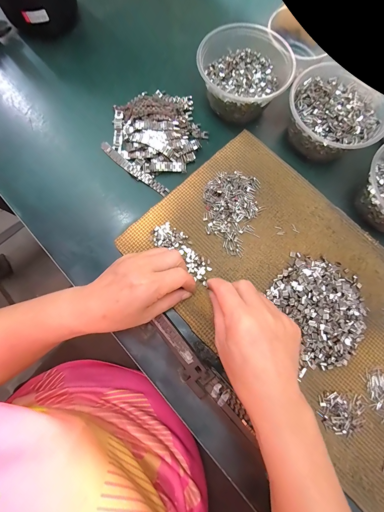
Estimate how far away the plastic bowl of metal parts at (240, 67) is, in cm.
34.4
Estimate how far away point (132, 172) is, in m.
0.334
